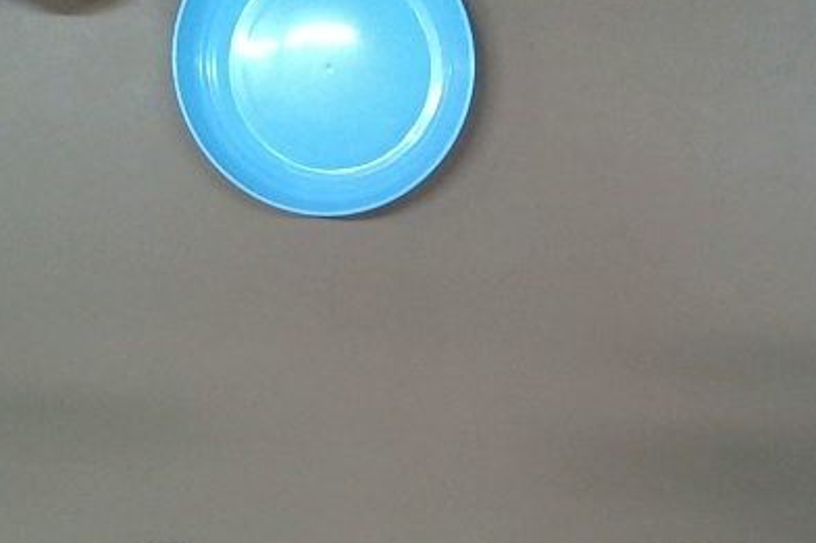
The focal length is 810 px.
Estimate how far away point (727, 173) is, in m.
0.56
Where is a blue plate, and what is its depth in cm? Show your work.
Location: (321, 46)
Edges: (173, 61), (473, 61)
Apparent span = 473 − 173 = 300 px
Real span ≈ 19.8 cm
Depth = focal length × real span / apparent span = 810 × 19.8 / 300 = 53.5 cm
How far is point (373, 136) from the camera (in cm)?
55.2
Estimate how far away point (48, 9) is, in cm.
54.7
